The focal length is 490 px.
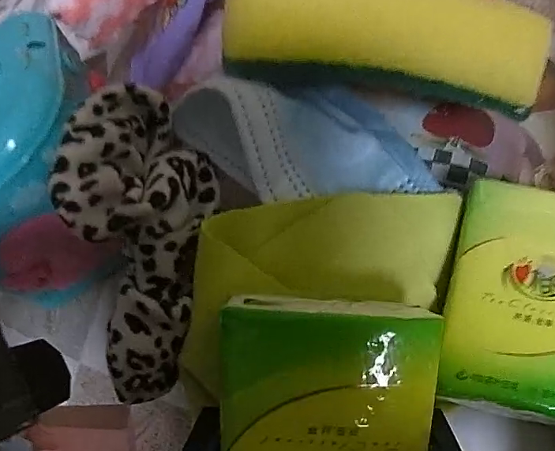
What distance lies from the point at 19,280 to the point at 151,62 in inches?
4.00

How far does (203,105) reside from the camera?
5.11 inches

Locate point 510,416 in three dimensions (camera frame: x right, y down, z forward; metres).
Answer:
(0.068, 0.054, 0.121)

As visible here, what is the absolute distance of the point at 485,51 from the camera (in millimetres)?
116

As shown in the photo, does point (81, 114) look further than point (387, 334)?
Yes

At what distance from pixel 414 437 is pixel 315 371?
26 mm

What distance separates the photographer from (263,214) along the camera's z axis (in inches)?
5.02

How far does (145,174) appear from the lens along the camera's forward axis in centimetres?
12.3

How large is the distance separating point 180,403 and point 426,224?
10.4 cm

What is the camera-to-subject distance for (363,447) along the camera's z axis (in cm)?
9.4

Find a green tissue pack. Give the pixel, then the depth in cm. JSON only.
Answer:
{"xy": [330, 430], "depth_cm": 9.4}

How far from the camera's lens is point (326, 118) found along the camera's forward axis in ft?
0.460

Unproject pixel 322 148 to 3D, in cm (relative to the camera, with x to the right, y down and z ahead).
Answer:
(1.3, -2.2, 13.9)

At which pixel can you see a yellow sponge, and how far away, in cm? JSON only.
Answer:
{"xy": [377, 35], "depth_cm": 12.0}

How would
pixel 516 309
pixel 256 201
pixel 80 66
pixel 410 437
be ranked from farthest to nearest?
1. pixel 80 66
2. pixel 256 201
3. pixel 516 309
4. pixel 410 437

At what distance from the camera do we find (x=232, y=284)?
0.392 ft

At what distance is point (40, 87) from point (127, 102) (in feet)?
0.091

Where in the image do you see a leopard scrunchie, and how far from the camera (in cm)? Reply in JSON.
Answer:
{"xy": [142, 208], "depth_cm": 11.6}

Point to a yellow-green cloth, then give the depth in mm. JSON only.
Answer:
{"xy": [324, 240], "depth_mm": 128}

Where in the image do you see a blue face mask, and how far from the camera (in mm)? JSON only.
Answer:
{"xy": [307, 137], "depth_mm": 137}

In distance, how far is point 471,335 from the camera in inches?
4.55

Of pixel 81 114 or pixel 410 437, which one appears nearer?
pixel 410 437
